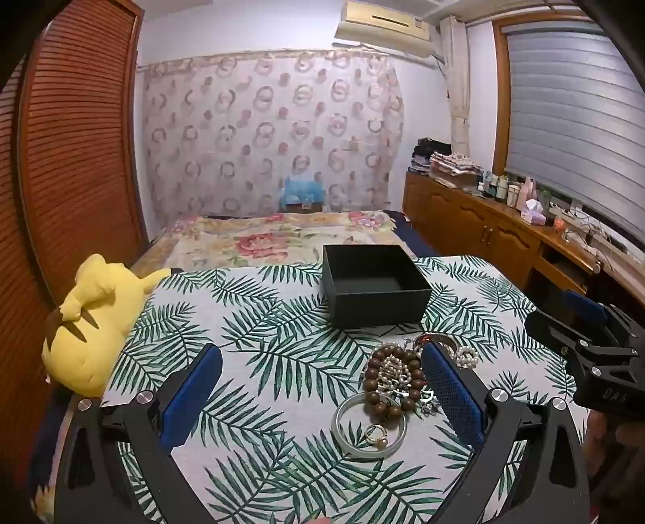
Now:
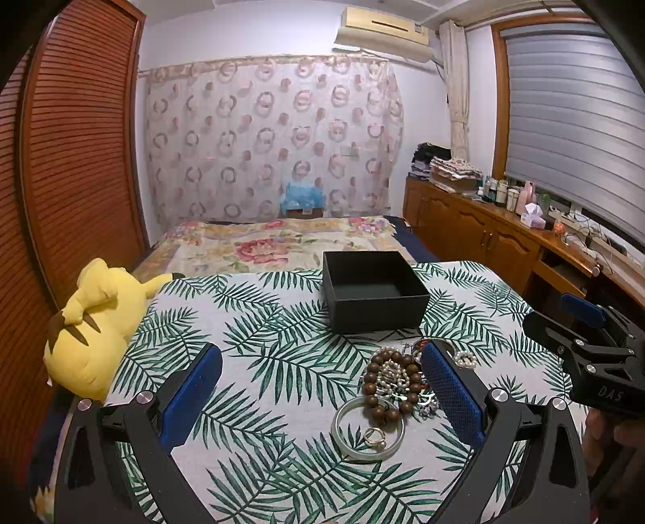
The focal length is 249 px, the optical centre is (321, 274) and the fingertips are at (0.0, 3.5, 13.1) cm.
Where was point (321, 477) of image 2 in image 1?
[321, 475]
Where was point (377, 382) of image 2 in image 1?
[378, 378]
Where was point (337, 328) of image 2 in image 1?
[337, 323]
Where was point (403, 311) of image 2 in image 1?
[404, 306]
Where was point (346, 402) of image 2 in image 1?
[347, 399]
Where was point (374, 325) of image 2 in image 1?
[375, 319]
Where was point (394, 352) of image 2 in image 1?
[396, 347]
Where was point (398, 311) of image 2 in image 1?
[400, 305]
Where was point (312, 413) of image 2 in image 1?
[312, 410]
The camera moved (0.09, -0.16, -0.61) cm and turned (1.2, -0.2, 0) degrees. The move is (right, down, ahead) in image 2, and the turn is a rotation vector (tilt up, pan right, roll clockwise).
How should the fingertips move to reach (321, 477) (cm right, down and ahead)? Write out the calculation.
In image 1: (321, 475)
Lens distortion: too large to triangulate
Depth by eye ≈ 16.1 cm
Right of the camera ≈ -0.1 cm
Down from the camera ≈ 17.4 cm
Offset = (right, down, depth) − fingertips = (-0.1, 17.4, 16.1) − (0.0, 3.5, 13.1) = (-0.1, 13.9, 3.0) cm
Between the fingers? no
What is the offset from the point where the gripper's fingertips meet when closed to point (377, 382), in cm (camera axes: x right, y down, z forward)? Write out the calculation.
In image 1: (378, 378)
Lens distortion: small
Without the rotation = (378, 378) rotated by (-1.2, 0.2, 0) degrees = (379, 384)
Shift in x = 379 − 377 = 2 px, too small to triangulate
Depth by eye ≈ 24.3 cm
Right of the camera ≈ 5.9 cm
Down from the camera ≈ 11.5 cm
Offset = (right, down, depth) − fingertips = (5.9, 11.5, 24.3) − (0.0, 3.5, 13.1) = (5.9, 8.0, 11.2) cm
Between the fingers? no
